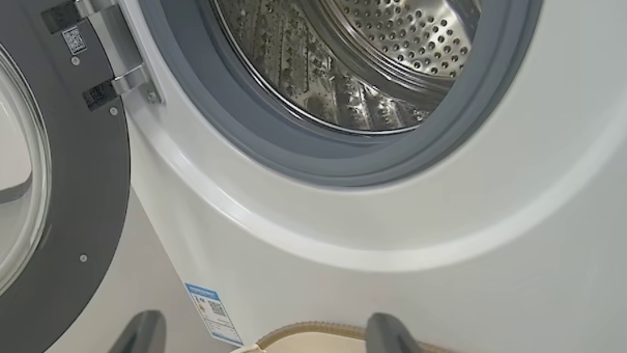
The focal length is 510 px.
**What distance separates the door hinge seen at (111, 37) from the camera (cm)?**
50.1

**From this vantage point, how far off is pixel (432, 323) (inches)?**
18.5

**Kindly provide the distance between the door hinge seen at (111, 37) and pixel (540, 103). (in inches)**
14.8

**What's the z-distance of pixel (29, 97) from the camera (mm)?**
447

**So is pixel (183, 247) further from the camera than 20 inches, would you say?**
Yep.

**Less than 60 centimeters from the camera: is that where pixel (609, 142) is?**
Yep.

